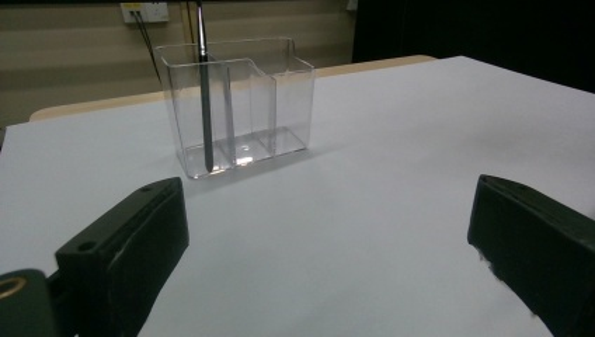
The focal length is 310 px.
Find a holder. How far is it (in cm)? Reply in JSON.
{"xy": [253, 83], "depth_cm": 25.0}
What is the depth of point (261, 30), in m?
1.54
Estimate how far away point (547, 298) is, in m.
0.07
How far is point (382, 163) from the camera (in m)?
0.31
